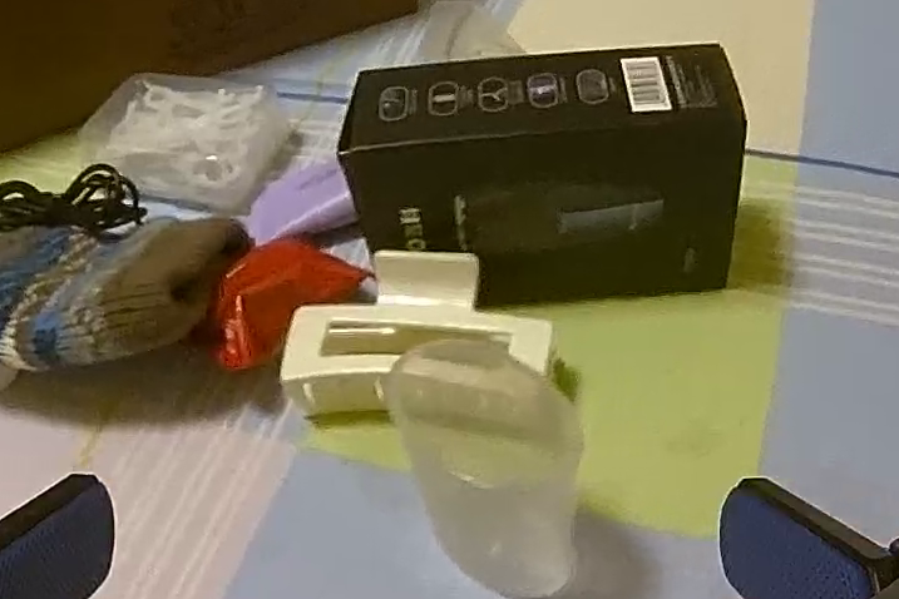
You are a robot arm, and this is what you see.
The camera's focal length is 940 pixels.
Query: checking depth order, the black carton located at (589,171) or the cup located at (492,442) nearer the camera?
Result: The cup.
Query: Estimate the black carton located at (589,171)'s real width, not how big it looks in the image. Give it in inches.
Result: Roughly 3.3 in.
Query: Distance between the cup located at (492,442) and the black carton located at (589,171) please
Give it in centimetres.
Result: Roughly 10.1 cm.
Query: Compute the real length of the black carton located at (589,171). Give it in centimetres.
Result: Roughly 12.4 cm.
